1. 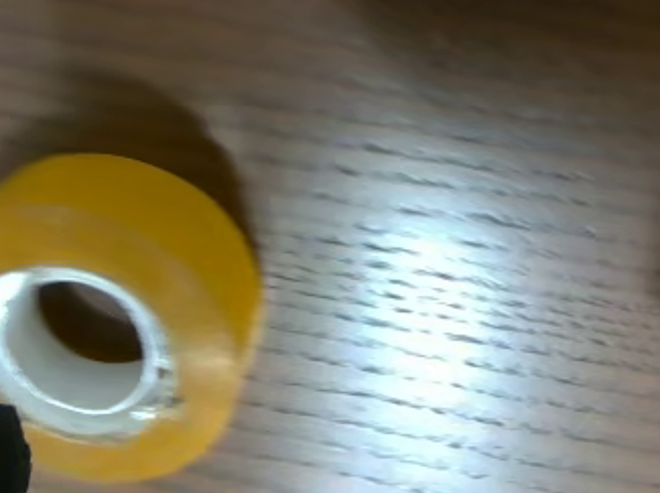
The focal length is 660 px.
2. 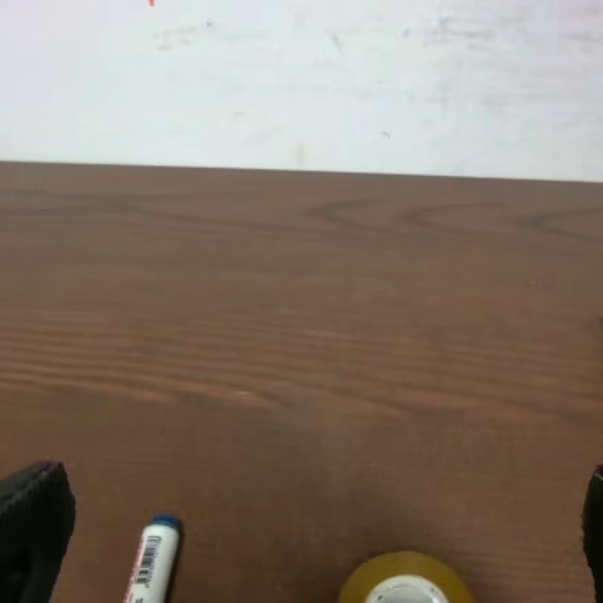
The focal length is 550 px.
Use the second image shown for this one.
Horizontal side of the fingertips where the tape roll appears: right
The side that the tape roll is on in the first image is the left.
